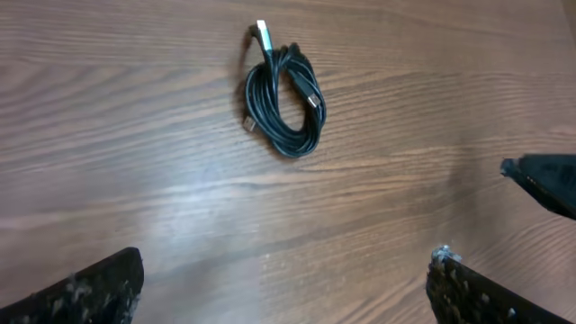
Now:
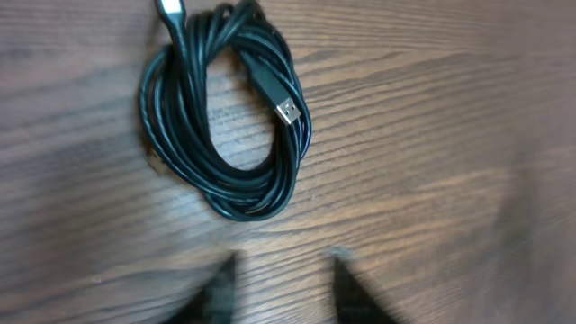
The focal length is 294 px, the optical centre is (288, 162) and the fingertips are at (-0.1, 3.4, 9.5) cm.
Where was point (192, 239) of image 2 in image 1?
[264, 168]
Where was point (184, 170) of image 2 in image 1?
[265, 127]
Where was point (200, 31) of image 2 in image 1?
[275, 59]
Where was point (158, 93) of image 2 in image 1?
[254, 88]
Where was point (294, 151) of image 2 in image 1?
[318, 122]
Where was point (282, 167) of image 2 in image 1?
[311, 131]
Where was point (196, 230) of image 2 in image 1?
[266, 164]
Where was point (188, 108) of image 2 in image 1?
[271, 95]
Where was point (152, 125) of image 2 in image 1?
[251, 103]
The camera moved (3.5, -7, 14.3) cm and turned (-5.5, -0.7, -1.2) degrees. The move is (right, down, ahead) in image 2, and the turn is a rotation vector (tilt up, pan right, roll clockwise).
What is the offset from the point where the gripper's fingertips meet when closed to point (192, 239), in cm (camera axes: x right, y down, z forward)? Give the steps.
Match in image 1: (264, 168)
Lens distortion: small
Without the rotation = (264, 168) rotated by (5.5, 0.7, 1.2) degrees = (268, 139)
Disparity in y = 139 − 239 = -100 px
Pixels from centre = 139 − 162 = -23 px
Depth = (focal length × move down − pixels from centre × move ahead) ÷ disparity = (294 × (-7) − (-23) × 14.3) ÷ (-100) = (-2058 − (-328.9)) ÷ (-100) = -1729.1 ÷ (-100) = 17.3 cm
Right of the camera = (x − centre x) × depth ÷ focal length = (192 − 288) × 17.3 ÷ 294 = -5.6 cm
Down from the camera = (y − centre y) × depth ÷ focal length = (239 − 162) × 17.3 ÷ 294 = 4.5 cm
Offset = (right, down, depth) − fingertips = (-5.6, 4.5, 17.3) − (-0.1, 3.4, 9.5) = (-5.5, 1.1, 7.8) cm
Between the fingers? no
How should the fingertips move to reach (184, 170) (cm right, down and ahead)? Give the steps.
Match in image 1: (265, 127)
Lens distortion: small
Without the rotation = (265, 127) rotated by (5.5, 0.7, 1.2) degrees = (269, 98)
Disparity in x = 269 − 184 = 85 px
Pixels from centre = 269 − 288 = -19 px
Depth = (focal length × move right − pixels from centre × move ahead) ÷ disparity = (294 × 3.5 − (-19) × 14.3) ÷ 85 = (1029 − (-271.7)) ÷ 85 = 1300.7 ÷ 85 = 15.3 cm
Right of the camera = (x − centre x) × depth ÷ focal length = (184 − 288) × 15.3 ÷ 294 = -5.4 cm
Down from the camera = (y − centre y) × depth ÷ focal length = (170 − 162) × 15.3 ÷ 294 = 0.4 cm
Offset = (right, down, depth) − fingertips = (-5.4, 0.4, 15.3) − (-0.1, 3.4, 9.5) = (-5.3, -3.0, 5.8) cm
Between the fingers? no
